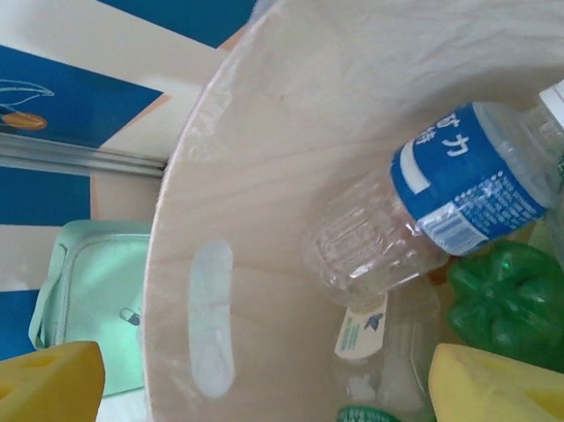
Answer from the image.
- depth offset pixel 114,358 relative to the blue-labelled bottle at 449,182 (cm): 40.2
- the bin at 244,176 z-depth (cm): 22.0
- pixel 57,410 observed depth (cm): 7.3
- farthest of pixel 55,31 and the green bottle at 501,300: pixel 55,31
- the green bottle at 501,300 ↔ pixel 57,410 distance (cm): 20.0
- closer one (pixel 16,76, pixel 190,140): pixel 190,140
